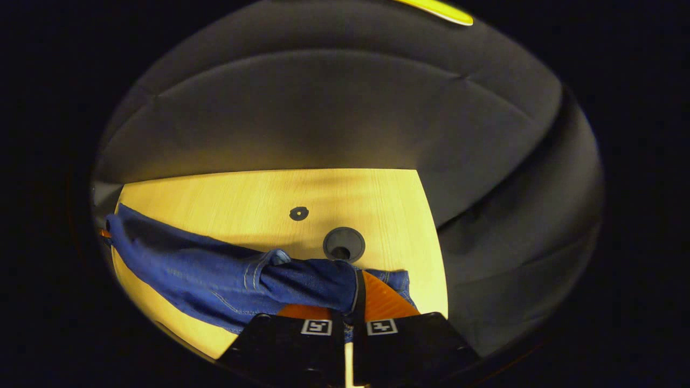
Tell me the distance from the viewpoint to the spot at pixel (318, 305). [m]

0.079

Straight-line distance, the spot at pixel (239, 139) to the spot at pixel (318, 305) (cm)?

24.0

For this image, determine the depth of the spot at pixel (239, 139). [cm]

19.5

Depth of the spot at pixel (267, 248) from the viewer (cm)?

20.4

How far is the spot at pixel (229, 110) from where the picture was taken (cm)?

14.3

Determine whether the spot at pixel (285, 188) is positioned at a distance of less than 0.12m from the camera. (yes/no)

no

